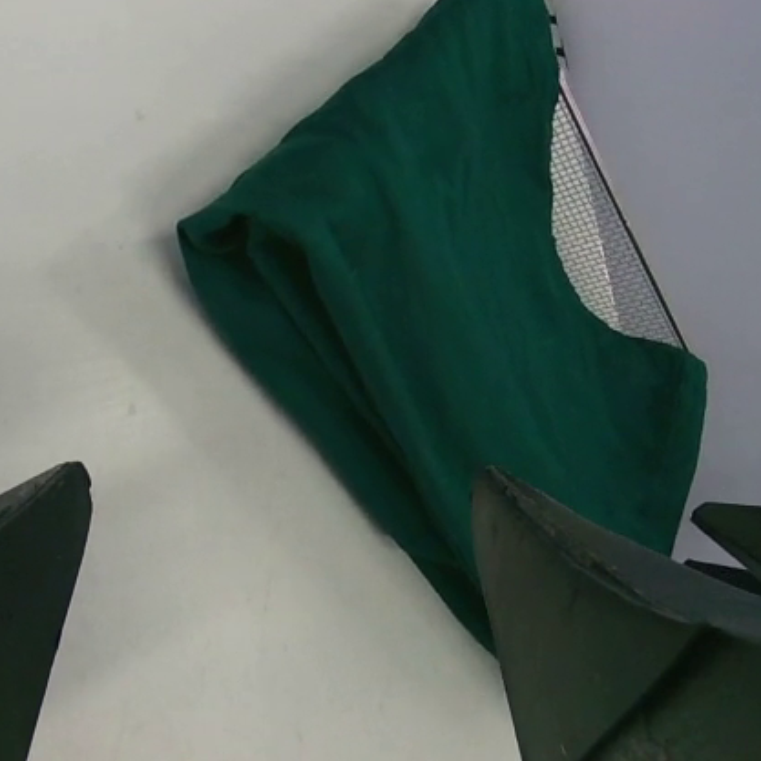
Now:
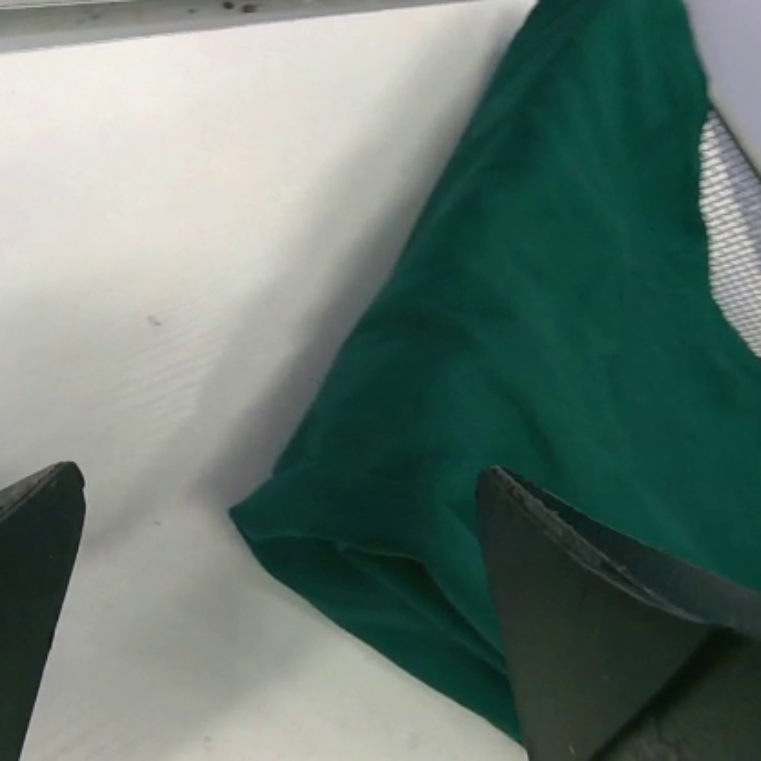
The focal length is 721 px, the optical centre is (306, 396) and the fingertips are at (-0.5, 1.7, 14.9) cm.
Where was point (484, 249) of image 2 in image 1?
[372, 99]
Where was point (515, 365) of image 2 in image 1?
[381, 165]
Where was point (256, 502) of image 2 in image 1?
[203, 209]
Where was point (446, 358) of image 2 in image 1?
[335, 145]
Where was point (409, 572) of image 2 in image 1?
[300, 273]
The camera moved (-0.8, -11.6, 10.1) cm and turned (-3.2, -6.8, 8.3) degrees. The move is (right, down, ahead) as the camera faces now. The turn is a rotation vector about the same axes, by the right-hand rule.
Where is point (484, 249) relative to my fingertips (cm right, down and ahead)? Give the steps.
Same point in image 1: (372, 99)
Lens distortion: small
With the camera's turn undone = (372, 99) rotated by (3.2, 6.8, -8.3) degrees = (413, 33)
Disparity in y = 33 − 249 = -216 px
Pixels from centre = 33 − 396 = -363 px
Depth = (focal length × move down − pixels from centre × move ahead) ÷ disparity = (721 × (-11.6) − (-363) × 10.1) ÷ (-216) = (-8363.6 − (-3666.3)) ÷ (-216) = -4697.3 ÷ (-216) = 21.7 cm
Right of the camera = (x − centre x) × depth ÷ focal length = (484 − 306) × 21.7 ÷ 721 = 5.4 cm
Down from the camera = (y − centre y) × depth ÷ focal length = (249 − 396) × 21.7 ÷ 721 = -4.4 cm
Offset = (right, down, depth) − fingertips = (5.4, -4.4, 21.7) − (-0.5, 1.7, 14.9) = (5.9, -6.1, 6.8) cm
Between the fingers? no
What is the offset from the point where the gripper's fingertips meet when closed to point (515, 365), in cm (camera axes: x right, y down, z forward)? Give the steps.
Same point in image 1: (381, 165)
Lens distortion: small
With the camera's turn undone = (381, 165) rotated by (3.2, 6.8, -8.3) degrees = (432, 100)
Disparity in y = 100 − 365 = -265 px
Pixels from centre = 100 − 396 = -296 px
Depth = (focal length × move down − pixels from centre × move ahead) ÷ disparity = (721 × (-11.6) − (-296) × 10.1) ÷ (-265) = (-8363.6 − (-2989.6)) ÷ (-265) = -5374 ÷ (-265) = 20.3 cm
Right of the camera = (x − centre x) × depth ÷ focal length = (515 − 306) × 20.3 ÷ 721 = 5.9 cm
Down from the camera = (y − centre y) × depth ÷ focal length = (365 − 396) × 20.3 ÷ 721 = -0.9 cm
Offset = (right, down, depth) − fingertips = (5.9, -0.9, 20.3) − (-0.5, 1.7, 14.9) = (6.4, -2.6, 5.4) cm
Between the fingers? no
